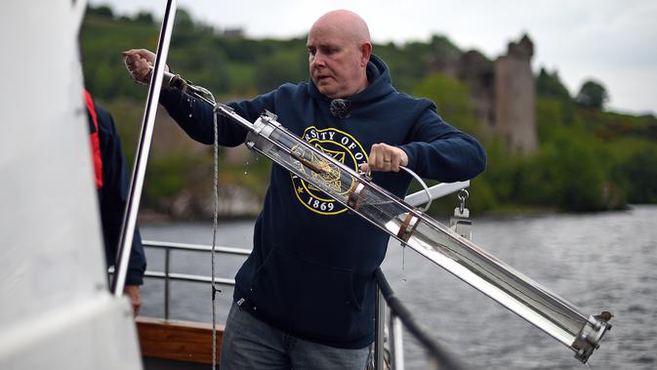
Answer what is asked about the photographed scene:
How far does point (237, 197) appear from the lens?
74.6 metres

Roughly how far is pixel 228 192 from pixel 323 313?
72.4m

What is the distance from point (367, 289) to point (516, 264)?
52.1m

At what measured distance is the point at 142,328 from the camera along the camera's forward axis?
457 centimetres

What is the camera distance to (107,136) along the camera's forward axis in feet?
11.2

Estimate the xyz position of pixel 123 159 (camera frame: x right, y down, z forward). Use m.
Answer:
(-0.89, -0.11, 3.46)

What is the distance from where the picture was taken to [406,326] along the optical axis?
1.91 m

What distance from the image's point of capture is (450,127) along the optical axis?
9.00ft

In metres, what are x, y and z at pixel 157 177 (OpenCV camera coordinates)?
(-16.58, -0.76, 77.06)

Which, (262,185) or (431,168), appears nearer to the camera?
(431,168)

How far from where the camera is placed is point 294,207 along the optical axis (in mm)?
2693

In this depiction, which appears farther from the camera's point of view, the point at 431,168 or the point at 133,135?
the point at 133,135

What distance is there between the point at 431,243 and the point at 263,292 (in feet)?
2.07

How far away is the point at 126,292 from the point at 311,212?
1.30 metres

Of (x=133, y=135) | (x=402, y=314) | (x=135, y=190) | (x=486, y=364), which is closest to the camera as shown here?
(x=135, y=190)

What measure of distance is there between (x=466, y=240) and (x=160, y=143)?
78.8 metres

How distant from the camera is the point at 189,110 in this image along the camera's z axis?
2.78 m

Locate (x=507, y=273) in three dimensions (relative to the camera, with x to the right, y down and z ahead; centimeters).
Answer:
(55, 27, 243)

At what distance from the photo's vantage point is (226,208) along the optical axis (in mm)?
74438

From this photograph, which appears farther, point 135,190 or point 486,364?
point 486,364

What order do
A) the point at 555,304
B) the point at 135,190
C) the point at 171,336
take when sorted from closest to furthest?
the point at 135,190 → the point at 555,304 → the point at 171,336

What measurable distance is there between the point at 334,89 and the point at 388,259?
52.7 meters

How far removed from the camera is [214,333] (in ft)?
7.73
